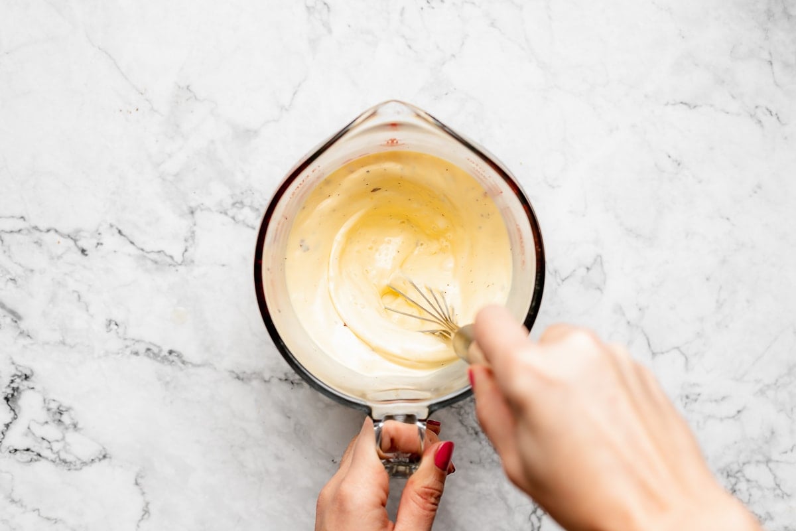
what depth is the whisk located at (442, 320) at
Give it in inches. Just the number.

22.2

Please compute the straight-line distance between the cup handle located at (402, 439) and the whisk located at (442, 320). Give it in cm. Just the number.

7.2

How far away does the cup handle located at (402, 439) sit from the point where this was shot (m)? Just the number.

0.524

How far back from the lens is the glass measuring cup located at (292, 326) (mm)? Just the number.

549

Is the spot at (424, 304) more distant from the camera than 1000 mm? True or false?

False.

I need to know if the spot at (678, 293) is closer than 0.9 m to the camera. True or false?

True.

